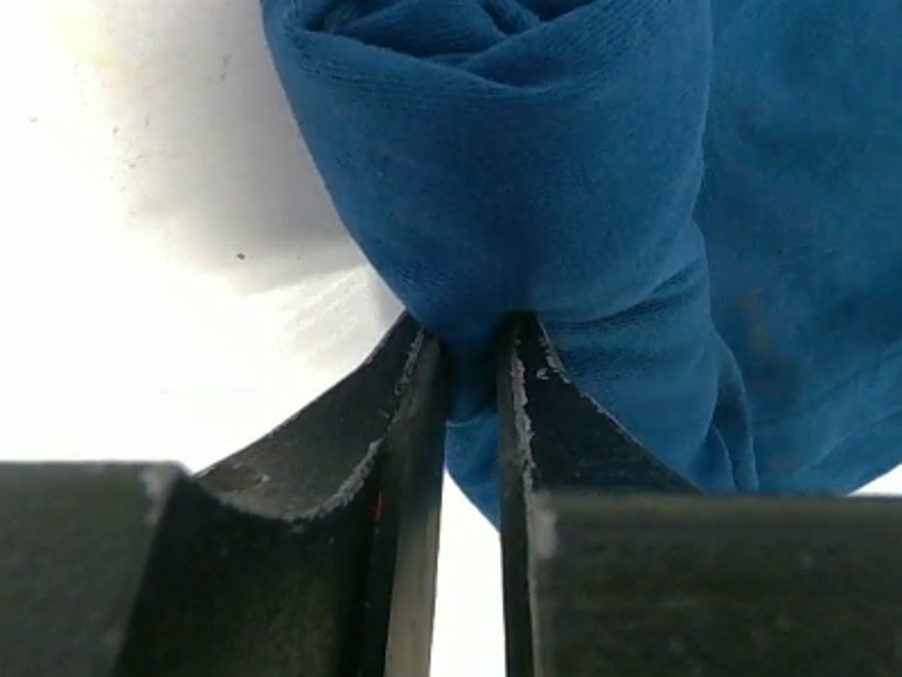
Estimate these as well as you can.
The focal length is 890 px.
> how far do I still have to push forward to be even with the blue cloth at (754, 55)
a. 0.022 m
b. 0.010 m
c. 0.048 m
c.
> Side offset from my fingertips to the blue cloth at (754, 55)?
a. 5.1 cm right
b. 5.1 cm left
a.
